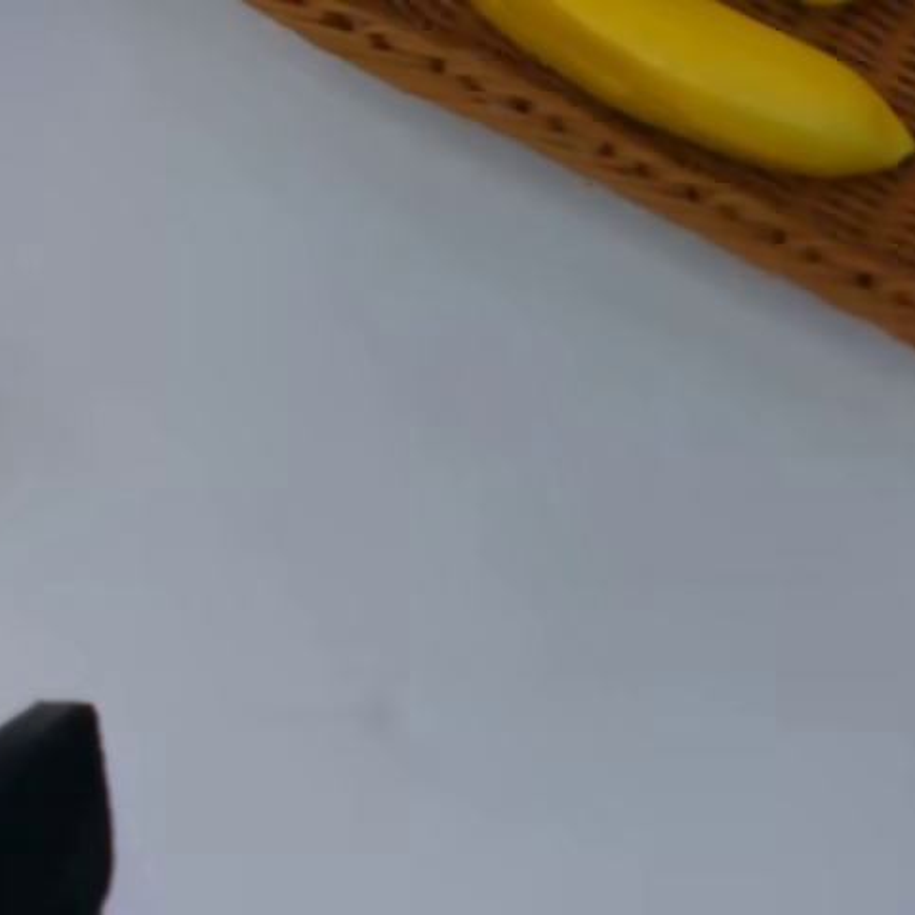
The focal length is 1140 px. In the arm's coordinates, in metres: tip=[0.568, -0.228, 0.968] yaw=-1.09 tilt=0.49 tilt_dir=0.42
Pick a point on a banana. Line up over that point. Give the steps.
Banana: at (691, 67)
Where the gripper would land: (519, 639)
Offset right in the image: about 0.049 m
Offset up in the image: about 0.163 m
Image right, in the arm's axes = (cos(yaw), sin(yaw)) = (cos(-1.09), sin(-1.09)) = (0.462, -0.887)
Image up, in the arm's axes = (-sin(yaw), cos(yaw)) = (0.887, 0.462)
Move = offset right * image right + offset up * image up = 0.049 * (0.462, -0.887) + 0.163 * (0.887, 0.462) = (0.167, 0.032) m
New position = tip + move = (0.568, -0.228) + (0.167, 0.032) = (0.735, -0.196) m
Distance to move = sqrt(0.167^2 + 0.032^2) = 0.170 m
Already lined up (within 0.02 m)? 0.170 >= 0.02, so no
